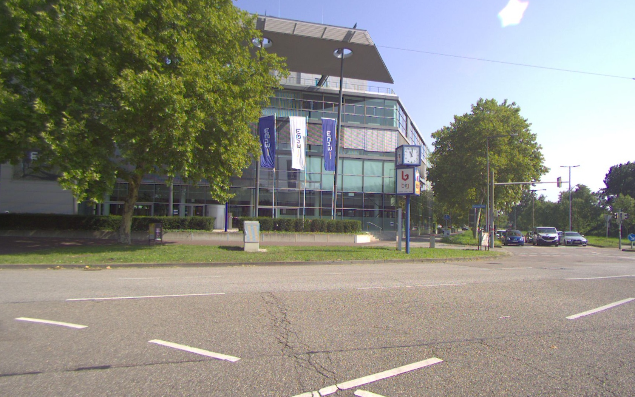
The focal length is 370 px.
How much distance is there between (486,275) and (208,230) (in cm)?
2178

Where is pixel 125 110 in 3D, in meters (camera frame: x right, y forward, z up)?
(-7.91, 15.53, 3.47)

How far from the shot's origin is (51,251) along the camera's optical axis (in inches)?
591

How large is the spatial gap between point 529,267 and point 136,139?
16.6m

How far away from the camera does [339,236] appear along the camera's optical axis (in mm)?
30174

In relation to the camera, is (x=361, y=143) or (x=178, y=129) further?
(x=361, y=143)

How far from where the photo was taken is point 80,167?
49.2 feet

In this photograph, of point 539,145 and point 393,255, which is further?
point 539,145

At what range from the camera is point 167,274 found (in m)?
10.6

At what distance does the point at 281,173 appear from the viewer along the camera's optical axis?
50754mm

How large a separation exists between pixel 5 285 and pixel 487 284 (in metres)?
11.1

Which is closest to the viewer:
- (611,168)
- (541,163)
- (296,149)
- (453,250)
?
(453,250)

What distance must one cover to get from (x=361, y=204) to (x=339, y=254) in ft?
96.0

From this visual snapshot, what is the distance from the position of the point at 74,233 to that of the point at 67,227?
0.55 metres

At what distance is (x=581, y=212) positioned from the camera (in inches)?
3000

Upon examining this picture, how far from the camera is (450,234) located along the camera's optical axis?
36038 millimetres

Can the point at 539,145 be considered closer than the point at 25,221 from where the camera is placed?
No

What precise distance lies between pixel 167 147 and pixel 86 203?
388 cm

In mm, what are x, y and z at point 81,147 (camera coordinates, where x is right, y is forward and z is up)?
(-9513, 15161, 1979)

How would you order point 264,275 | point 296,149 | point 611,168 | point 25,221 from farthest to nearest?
1. point 611,168
2. point 296,149
3. point 25,221
4. point 264,275

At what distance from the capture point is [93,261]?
12898 mm

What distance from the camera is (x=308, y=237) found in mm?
29544

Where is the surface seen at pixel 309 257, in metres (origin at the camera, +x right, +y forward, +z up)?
(-0.31, 14.73, -2.26)
